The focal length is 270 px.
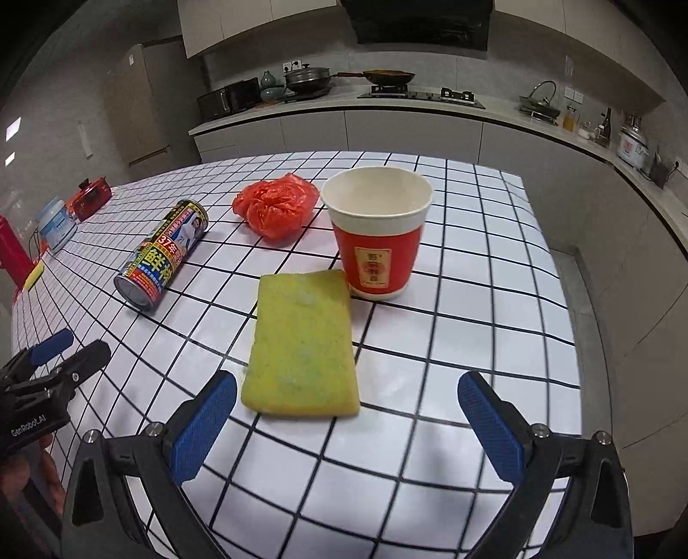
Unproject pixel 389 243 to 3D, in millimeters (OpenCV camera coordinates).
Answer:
(25, -31, 150)

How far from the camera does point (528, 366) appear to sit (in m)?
0.15

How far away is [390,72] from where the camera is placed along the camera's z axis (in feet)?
3.80

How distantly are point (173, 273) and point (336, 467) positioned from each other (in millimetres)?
254

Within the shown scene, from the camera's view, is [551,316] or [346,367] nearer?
[346,367]

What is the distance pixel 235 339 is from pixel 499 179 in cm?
39.6

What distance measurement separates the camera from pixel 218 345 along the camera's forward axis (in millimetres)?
184

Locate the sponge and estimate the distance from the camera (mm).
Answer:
(303,344), 154 mm

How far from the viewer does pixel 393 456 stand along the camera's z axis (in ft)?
0.41

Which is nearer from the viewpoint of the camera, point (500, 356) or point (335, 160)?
point (500, 356)

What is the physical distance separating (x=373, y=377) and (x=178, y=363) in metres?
0.15

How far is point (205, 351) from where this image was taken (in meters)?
0.18

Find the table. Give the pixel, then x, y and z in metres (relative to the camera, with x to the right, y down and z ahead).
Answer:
(473, 267), at (0.110, -0.026, 0.211)

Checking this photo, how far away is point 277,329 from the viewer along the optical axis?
6.37 inches

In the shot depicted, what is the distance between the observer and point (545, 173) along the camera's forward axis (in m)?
1.06

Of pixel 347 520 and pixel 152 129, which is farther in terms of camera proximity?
pixel 152 129

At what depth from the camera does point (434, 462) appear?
12.0 cm

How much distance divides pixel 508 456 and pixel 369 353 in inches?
4.57

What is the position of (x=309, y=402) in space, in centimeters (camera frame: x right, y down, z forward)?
(-2.0, 5.6, 13.3)
